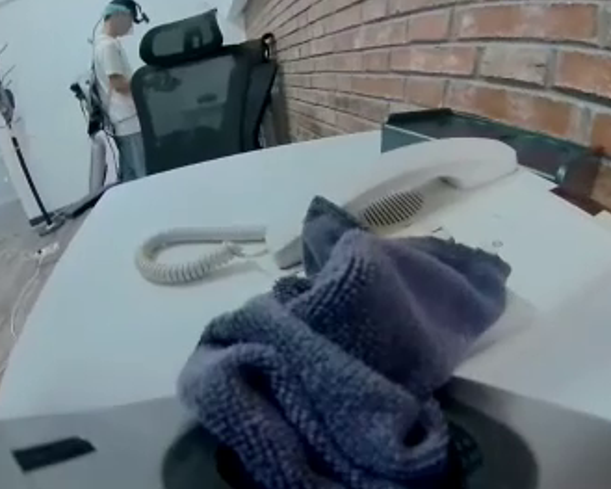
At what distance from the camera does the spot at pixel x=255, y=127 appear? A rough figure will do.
Estimated at 55 in.
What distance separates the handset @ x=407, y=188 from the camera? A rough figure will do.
It's about 7 in away.
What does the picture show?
A bunched-up dark bluish-purple cloth is in front of a white corded telephone on a white desk, with an office chair, a brick wall and a standing person in the background.
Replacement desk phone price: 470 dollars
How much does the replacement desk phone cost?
470 dollars
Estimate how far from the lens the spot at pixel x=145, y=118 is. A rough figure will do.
It's about 40 in away.
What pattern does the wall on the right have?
It has a pattern of reddish-brown bricks with pale mortar lines.
